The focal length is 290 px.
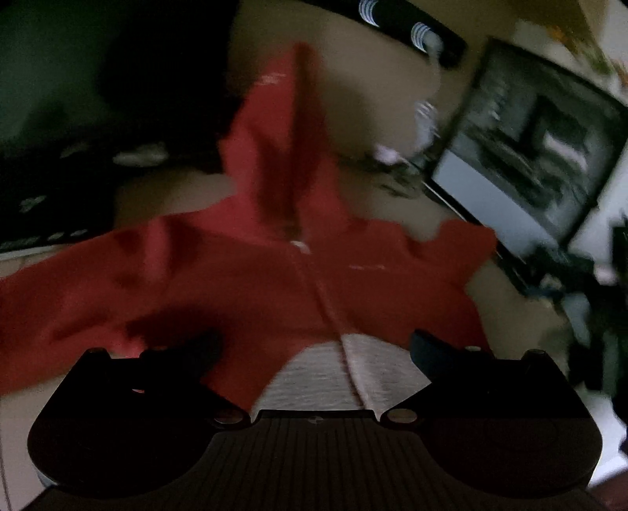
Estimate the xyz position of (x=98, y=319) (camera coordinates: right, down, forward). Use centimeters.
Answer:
(-17.2, 4.3, 18.2)

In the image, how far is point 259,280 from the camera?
0.859ft

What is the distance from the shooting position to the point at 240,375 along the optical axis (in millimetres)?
191

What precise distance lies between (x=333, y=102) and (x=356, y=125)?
0.235 ft

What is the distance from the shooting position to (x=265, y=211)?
0.305 meters

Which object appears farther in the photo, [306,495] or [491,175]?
[491,175]

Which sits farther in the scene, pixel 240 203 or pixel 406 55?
pixel 406 55

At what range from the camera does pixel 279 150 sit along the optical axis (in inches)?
12.40

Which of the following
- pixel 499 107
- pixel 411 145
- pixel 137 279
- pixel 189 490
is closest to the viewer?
pixel 189 490

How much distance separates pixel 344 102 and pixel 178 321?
1.610 ft

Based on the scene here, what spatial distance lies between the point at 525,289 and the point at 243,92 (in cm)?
59.8

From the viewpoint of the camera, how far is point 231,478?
0.042m

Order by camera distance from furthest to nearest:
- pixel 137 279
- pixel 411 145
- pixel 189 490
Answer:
pixel 411 145, pixel 137 279, pixel 189 490

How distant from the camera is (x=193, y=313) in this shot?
0.706 ft

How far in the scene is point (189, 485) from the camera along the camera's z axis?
0.038m

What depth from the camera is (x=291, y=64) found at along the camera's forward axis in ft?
0.945

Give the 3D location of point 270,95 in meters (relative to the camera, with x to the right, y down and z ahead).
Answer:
(-0.053, -0.199, 0.300)

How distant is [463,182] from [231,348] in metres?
0.549

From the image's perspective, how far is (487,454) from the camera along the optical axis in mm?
44

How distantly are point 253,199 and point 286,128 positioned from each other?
9.4 centimetres

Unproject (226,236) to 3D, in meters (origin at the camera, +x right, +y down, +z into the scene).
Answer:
(-0.093, -0.030, 0.295)

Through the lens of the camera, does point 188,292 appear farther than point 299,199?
No

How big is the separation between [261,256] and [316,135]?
6.74 inches
